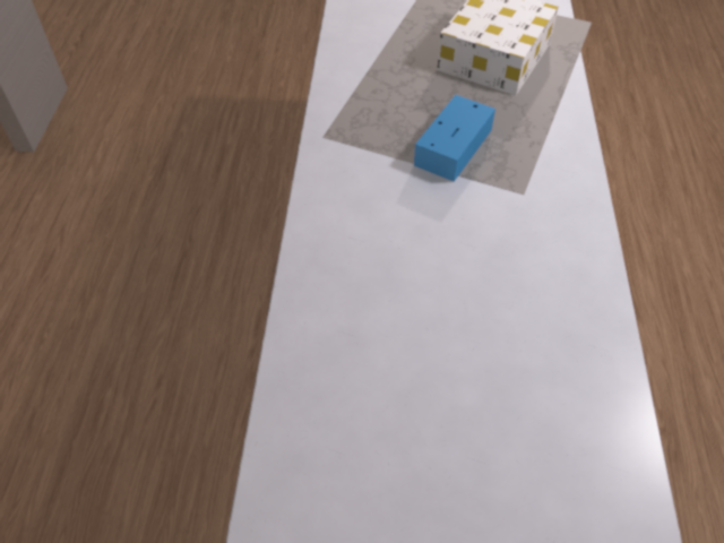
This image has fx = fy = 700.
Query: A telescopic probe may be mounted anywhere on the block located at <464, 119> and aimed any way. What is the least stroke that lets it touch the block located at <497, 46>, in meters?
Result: 0.105
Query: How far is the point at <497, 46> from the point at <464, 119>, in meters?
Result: 0.168
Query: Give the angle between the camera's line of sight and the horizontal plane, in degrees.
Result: 52
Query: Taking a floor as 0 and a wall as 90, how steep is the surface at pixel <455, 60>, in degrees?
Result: 90
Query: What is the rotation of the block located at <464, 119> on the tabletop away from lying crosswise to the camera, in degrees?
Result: 59
